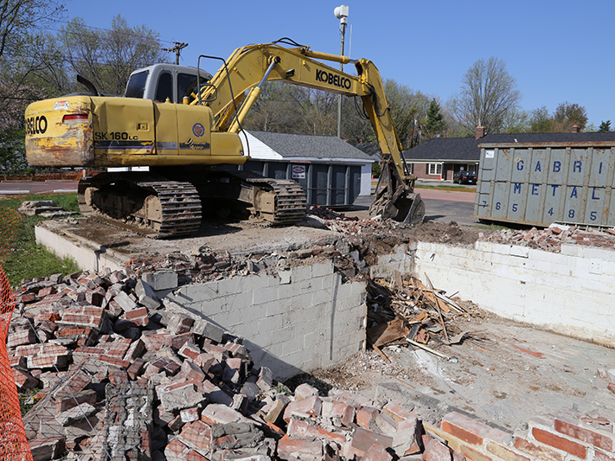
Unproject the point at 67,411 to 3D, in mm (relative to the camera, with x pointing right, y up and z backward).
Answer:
(-1753, -1324, -3333)

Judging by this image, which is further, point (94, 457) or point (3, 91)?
point (3, 91)

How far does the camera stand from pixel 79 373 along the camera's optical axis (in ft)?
12.3

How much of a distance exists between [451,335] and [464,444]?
219 inches

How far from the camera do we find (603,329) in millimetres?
8573

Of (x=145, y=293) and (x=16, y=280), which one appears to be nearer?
(x=145, y=293)

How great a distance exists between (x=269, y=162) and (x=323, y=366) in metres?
9.57

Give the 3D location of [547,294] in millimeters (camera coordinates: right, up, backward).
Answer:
(4943, -1320, -9139)

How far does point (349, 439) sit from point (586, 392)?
541cm

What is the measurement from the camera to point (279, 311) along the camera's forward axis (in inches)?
279

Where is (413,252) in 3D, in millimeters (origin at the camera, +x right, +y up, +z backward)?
(2555, -518, -10706)

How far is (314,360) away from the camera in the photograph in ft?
25.0

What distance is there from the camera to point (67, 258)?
842cm

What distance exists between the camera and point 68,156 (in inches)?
282

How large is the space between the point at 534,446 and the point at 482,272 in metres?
7.08

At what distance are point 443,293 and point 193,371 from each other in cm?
772

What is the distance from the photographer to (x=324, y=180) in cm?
1694

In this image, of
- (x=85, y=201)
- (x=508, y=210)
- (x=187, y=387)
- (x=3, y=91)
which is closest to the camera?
(x=187, y=387)

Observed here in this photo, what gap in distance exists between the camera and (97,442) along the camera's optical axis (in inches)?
124

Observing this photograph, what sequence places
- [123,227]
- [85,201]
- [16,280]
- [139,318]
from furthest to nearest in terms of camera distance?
[85,201], [123,227], [16,280], [139,318]

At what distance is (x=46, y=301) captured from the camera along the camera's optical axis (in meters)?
5.35

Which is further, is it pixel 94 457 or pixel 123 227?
pixel 123 227

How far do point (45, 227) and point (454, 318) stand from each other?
8.93m
